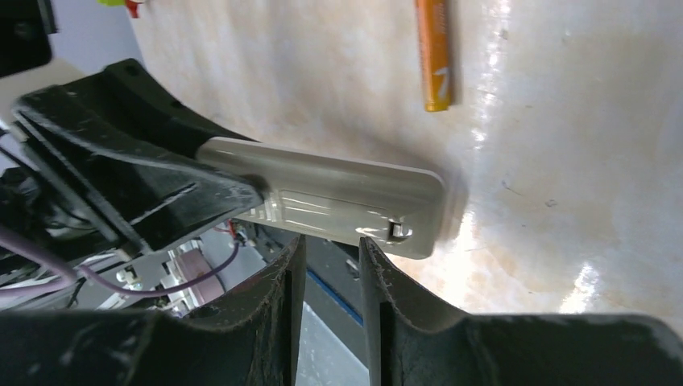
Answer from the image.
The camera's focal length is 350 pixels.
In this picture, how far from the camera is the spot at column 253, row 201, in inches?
6.9
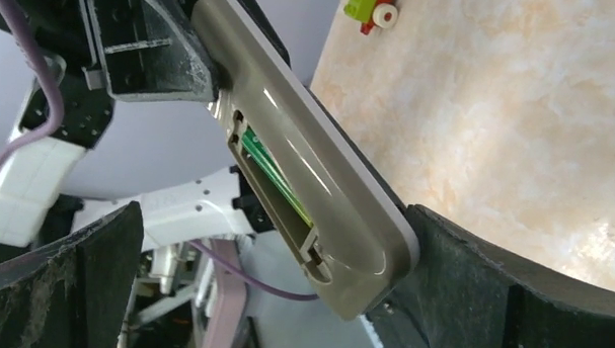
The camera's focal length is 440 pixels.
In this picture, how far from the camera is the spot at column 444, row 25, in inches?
17.5
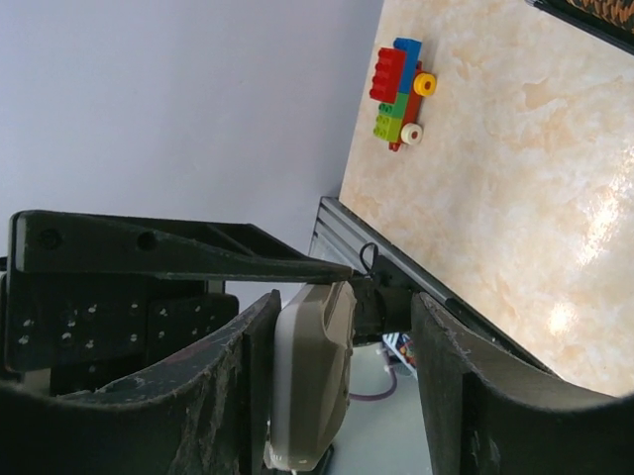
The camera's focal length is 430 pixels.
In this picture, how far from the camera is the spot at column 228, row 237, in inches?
8.3
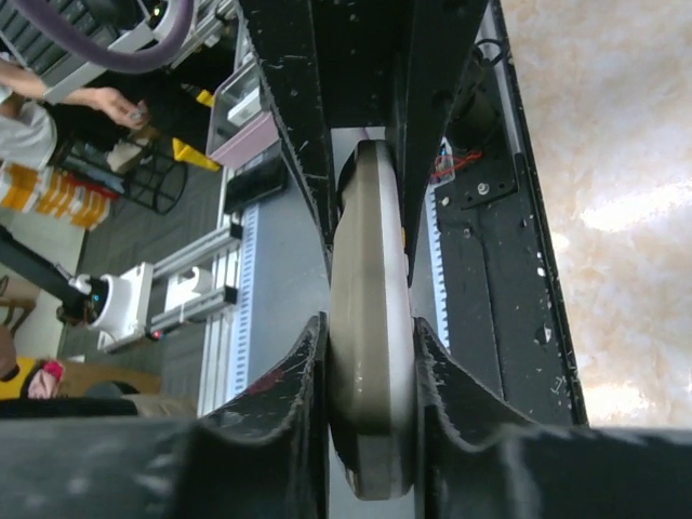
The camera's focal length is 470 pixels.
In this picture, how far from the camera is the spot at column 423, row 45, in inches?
5.6
